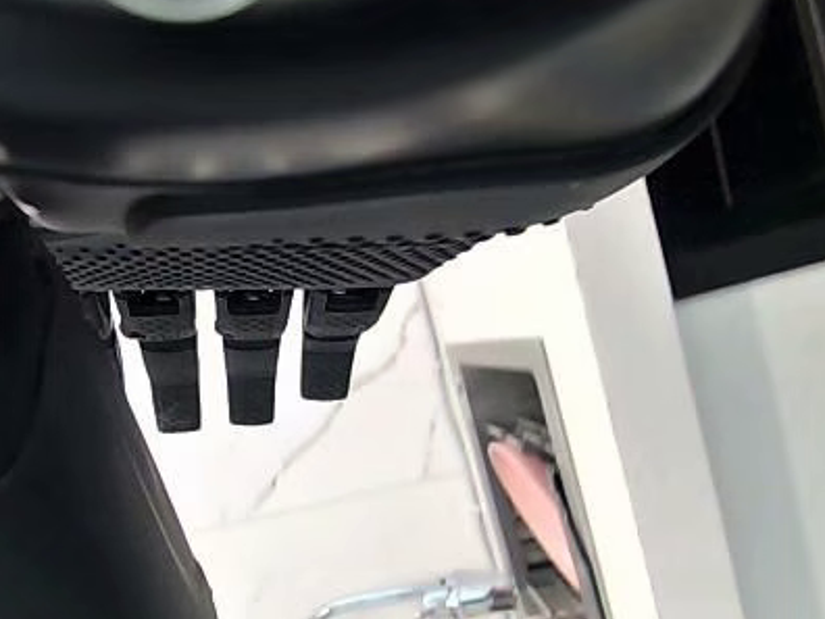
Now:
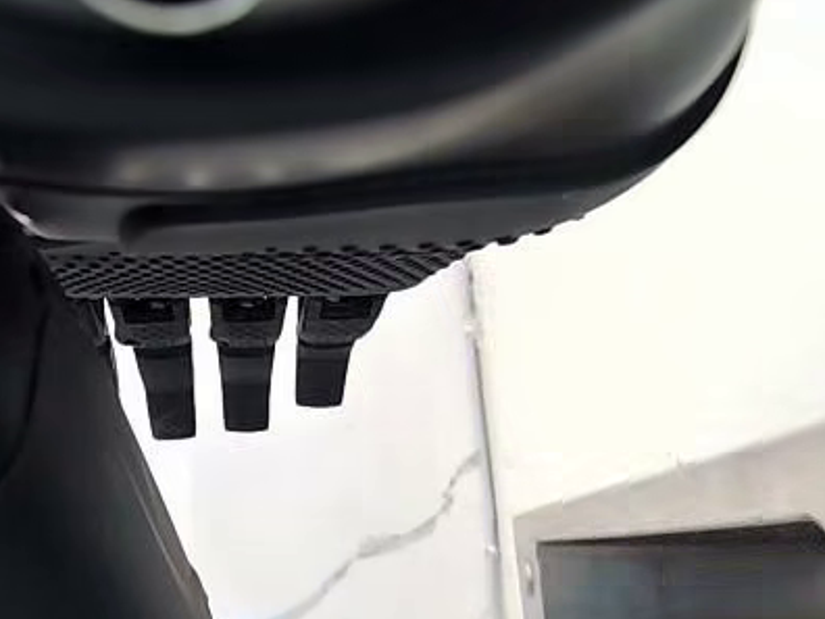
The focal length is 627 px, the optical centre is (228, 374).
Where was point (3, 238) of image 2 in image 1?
on the gripper
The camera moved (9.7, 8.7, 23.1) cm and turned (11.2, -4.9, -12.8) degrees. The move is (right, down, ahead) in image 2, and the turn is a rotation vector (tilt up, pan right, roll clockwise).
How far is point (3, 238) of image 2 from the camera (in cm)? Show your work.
Match in image 1: it moves with the camera, so can't triangulate
Depth by eye: about 6.0 cm
